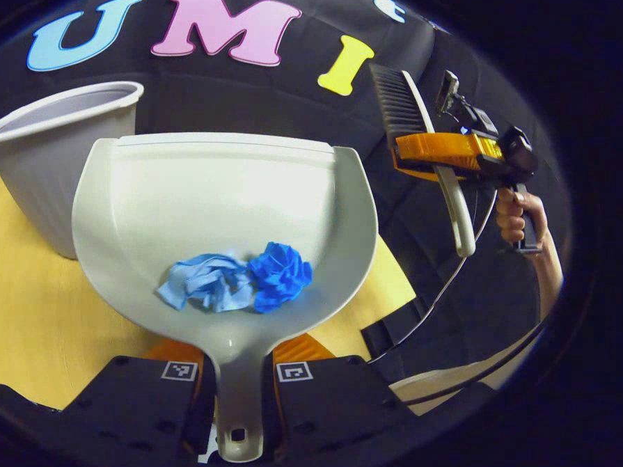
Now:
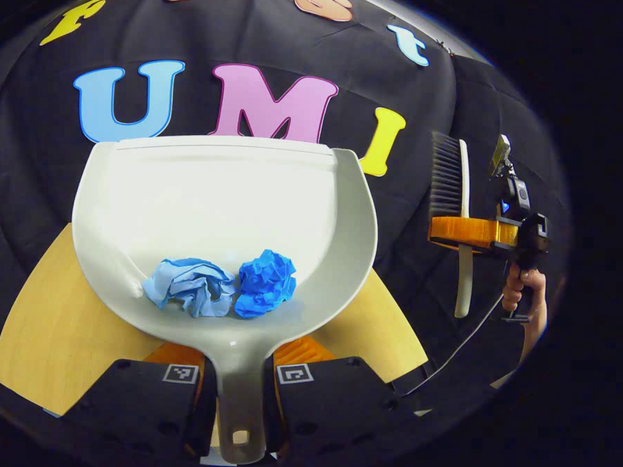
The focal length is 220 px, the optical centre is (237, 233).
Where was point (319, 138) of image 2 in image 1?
[278, 51]
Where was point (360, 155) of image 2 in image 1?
[324, 74]
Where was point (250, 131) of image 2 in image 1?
[201, 46]
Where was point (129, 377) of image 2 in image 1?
on the gripper
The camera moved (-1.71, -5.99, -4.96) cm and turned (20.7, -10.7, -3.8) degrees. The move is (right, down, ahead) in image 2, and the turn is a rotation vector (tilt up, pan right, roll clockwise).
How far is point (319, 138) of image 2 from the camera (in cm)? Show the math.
Match in image 1: (278, 51)
Lens distortion: too large to triangulate
Estimated depth ~ 69.4 cm
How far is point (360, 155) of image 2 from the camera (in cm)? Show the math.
Match in image 1: (324, 74)
Lens distortion: too large to triangulate
Estimated depth ~ 73.4 cm
